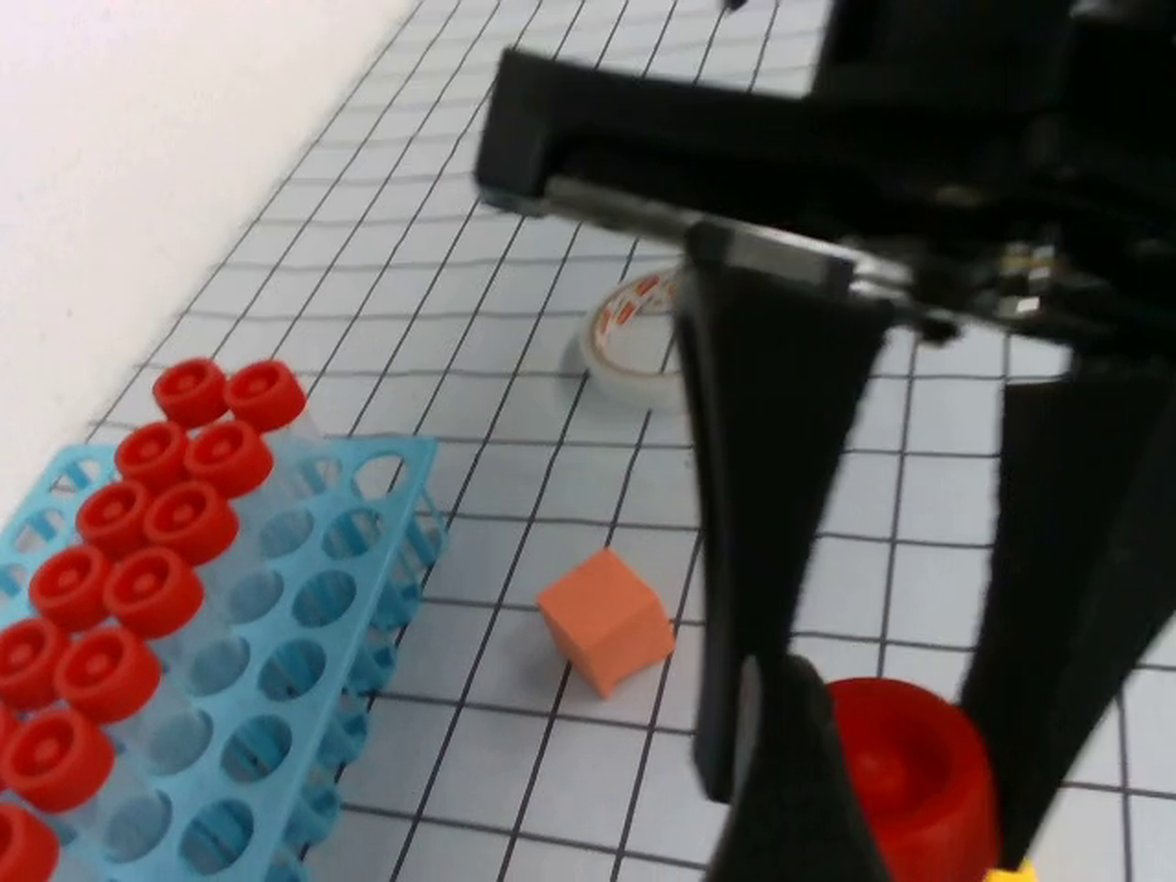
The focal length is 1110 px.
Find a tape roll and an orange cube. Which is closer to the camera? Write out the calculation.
Tape roll: at (623, 377), depth ≈ 53.8 cm
Orange cube: at (607, 623), depth ≈ 41.0 cm
Depths: 41.0 < 53.8
Closer: orange cube
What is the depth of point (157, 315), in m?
0.71
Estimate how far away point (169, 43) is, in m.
0.71
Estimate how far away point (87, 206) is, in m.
0.66
